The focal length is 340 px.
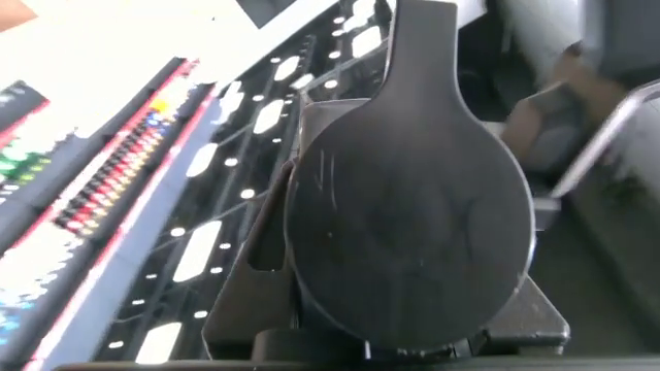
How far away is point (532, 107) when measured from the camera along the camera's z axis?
21.6 centimetres
